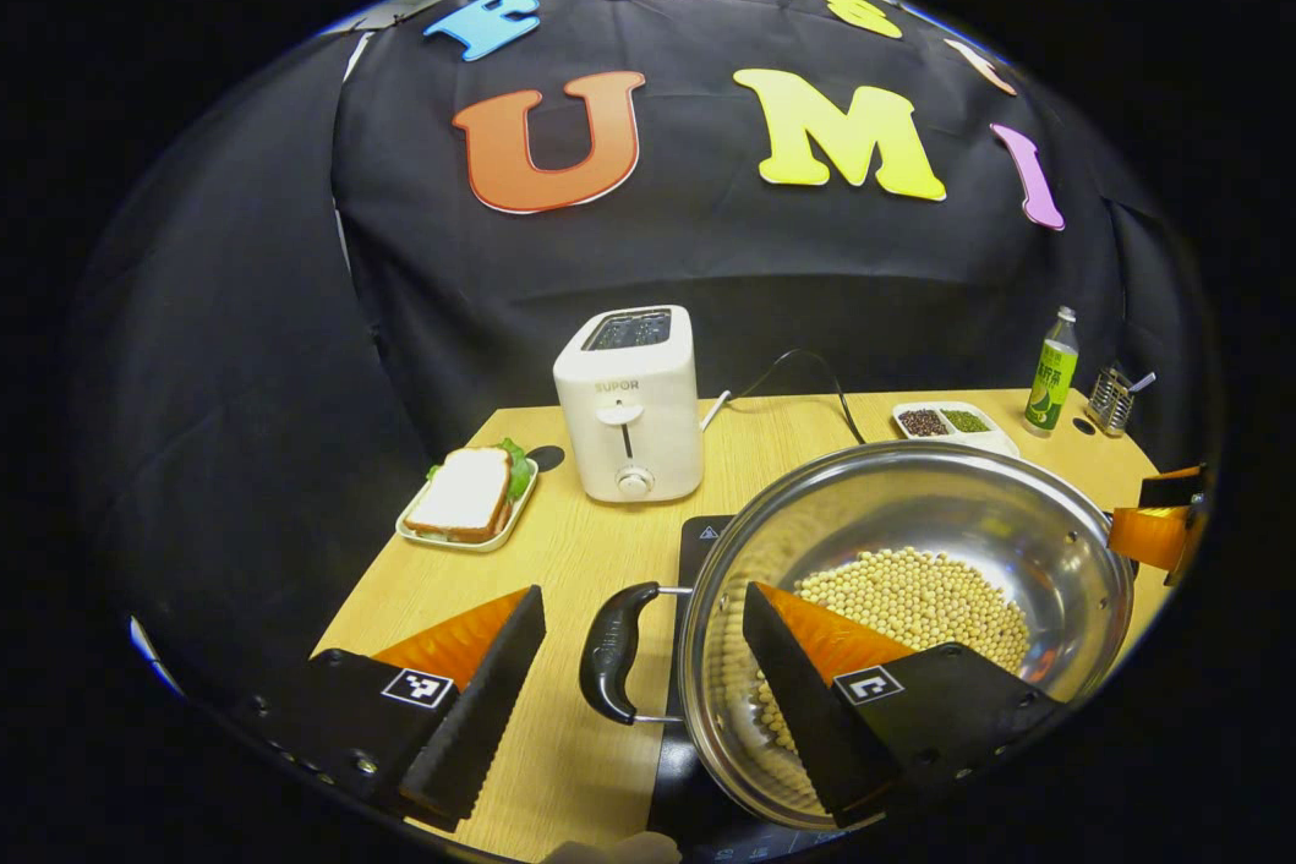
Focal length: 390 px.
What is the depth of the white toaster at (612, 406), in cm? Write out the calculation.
Actual span: about 11.2 cm
Opposite edges: (563, 411), (697, 399)
Span in pixels = sqrt((697 - 563)^2 + (411 - 399)^2) = 135 px
Distance from the camera = focal length * actual span / span in pixels = 390 * 11.2 / 135 = 32.4 cm
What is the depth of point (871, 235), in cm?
44.8
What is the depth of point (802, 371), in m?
0.570
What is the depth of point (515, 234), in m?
0.483
